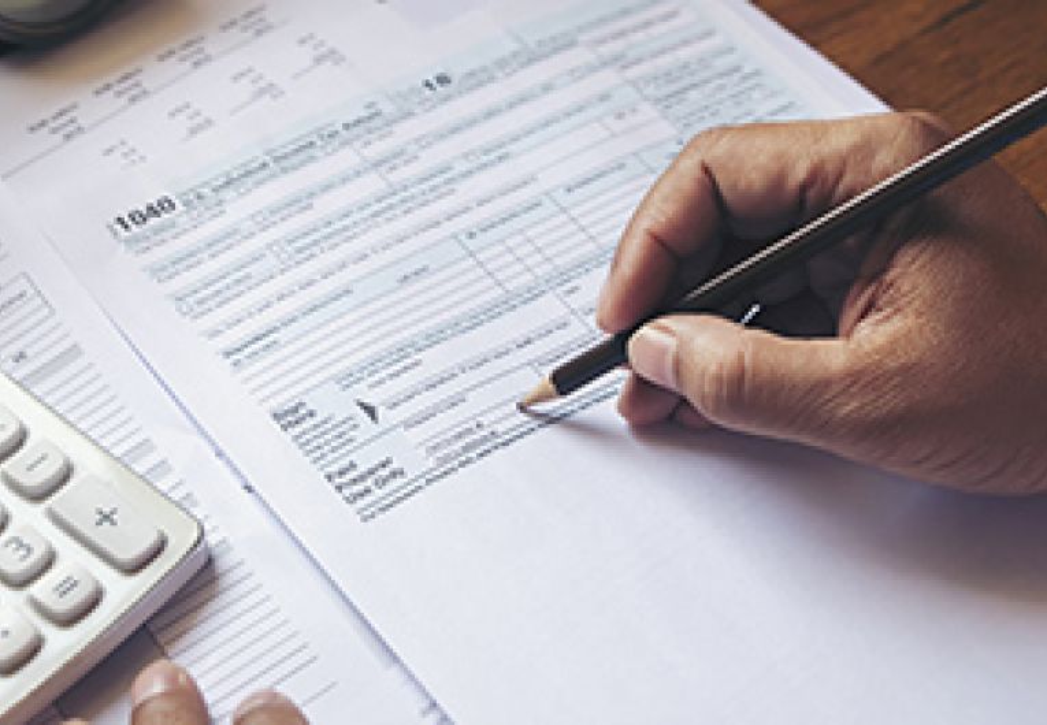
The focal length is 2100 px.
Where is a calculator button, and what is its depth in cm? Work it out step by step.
Location: (106, 524)
Edges: (60, 493), (153, 557)
Apparent size = sqrt((153 - 60)^2 + (557 - 493)^2) = 113 px
True size: about 2.6 cm
Distance from the camera = focal length * true size / apparent size = 2100 * 2.6 / 113 = 48.3 cm
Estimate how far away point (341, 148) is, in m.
0.572
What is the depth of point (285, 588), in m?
0.491
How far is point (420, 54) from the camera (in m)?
0.596
